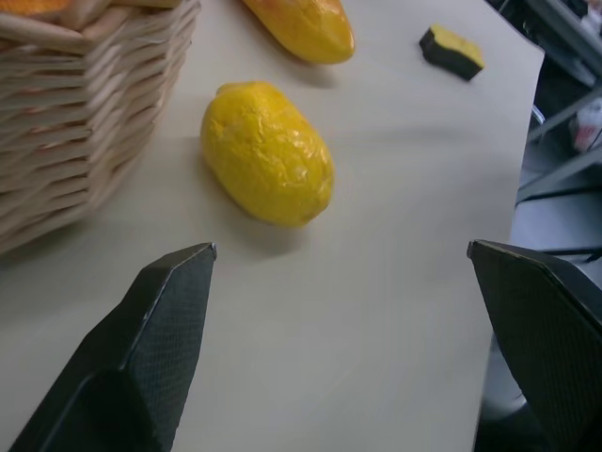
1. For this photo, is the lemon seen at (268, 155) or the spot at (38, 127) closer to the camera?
The spot at (38, 127)
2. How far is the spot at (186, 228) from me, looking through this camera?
18.2cm
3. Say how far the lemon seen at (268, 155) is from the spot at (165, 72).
5.3cm
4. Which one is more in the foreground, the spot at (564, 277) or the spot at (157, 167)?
The spot at (564, 277)
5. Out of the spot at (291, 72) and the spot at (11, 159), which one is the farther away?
The spot at (291, 72)
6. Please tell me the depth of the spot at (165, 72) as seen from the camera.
14.3cm
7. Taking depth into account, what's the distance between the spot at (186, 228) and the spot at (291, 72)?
15.8cm
